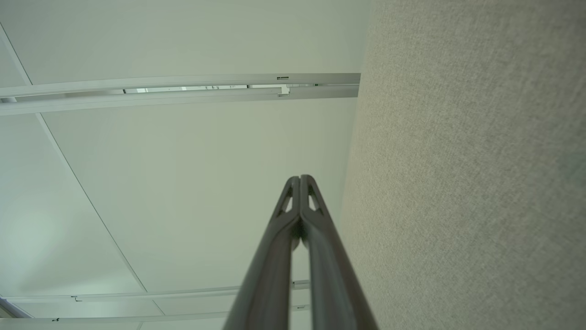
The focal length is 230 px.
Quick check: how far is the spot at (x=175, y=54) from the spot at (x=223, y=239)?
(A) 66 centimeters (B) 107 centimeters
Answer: A
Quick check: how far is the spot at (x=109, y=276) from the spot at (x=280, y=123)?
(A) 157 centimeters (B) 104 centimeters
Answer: B
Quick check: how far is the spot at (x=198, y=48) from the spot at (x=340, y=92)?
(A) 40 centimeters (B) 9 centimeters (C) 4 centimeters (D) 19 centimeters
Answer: A
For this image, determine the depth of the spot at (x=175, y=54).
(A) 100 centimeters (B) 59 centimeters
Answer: B
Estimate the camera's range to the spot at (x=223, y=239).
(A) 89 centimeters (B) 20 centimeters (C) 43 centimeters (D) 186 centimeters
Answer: A
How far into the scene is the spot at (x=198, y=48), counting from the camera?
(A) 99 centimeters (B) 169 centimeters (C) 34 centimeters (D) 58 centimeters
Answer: D
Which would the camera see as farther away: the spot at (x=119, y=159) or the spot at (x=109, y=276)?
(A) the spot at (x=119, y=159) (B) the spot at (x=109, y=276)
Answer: B
